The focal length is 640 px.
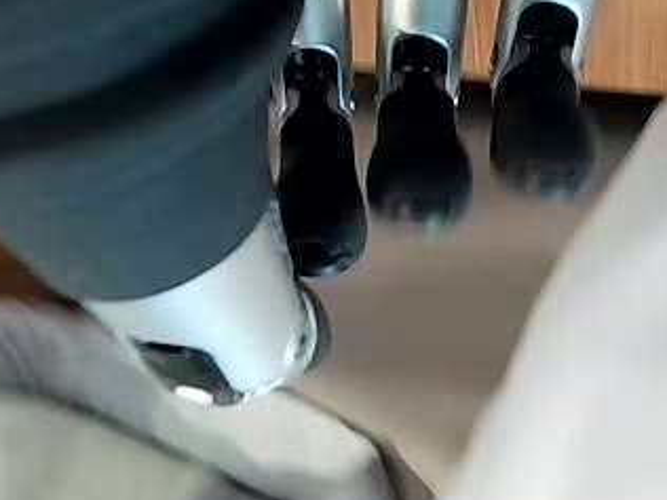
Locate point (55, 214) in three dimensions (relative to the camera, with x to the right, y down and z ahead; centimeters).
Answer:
(-2.8, -0.4, 6.6)

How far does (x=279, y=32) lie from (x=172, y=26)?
0.01m

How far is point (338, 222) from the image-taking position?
5.37 inches

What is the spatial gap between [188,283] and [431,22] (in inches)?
3.47

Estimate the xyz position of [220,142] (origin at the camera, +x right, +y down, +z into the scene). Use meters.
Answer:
(-0.012, -0.012, 0.067)

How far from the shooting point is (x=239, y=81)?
6.3cm

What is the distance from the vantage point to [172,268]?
7.8cm

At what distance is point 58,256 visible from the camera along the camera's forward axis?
7.3 cm

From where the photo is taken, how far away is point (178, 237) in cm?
7.5

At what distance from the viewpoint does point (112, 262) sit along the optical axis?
2.93 inches

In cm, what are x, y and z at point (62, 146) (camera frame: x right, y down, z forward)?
(-2.5, -1.0, 5.9)

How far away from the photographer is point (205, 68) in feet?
0.20

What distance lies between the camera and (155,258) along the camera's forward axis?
0.249 feet

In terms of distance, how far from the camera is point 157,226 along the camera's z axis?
0.07 m
